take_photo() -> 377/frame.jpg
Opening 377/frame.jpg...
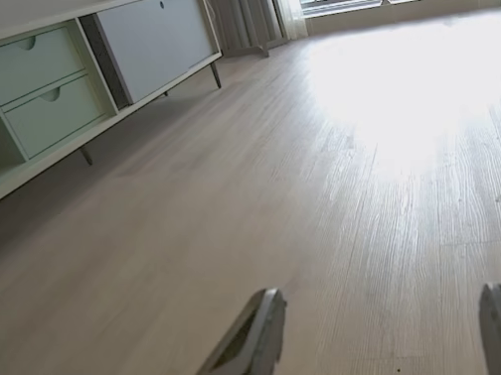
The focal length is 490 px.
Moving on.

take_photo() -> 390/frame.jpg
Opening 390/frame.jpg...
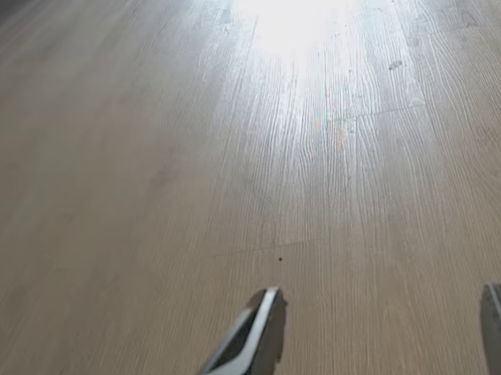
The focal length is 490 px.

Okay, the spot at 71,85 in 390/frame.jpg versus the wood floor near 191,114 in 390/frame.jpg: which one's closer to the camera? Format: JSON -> {"estimate": "wood floor near 191,114 in 390/frame.jpg"}
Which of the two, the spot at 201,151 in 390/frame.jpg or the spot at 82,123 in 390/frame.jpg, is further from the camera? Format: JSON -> {"estimate": "spot at 82,123 in 390/frame.jpg"}
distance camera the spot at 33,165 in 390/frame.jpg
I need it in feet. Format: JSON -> {"estimate_ft": 3.6}
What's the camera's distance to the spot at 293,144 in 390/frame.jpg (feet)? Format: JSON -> {"estimate_ft": 2.9}
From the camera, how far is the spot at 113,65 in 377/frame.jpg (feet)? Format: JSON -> {"estimate_ft": 6.3}
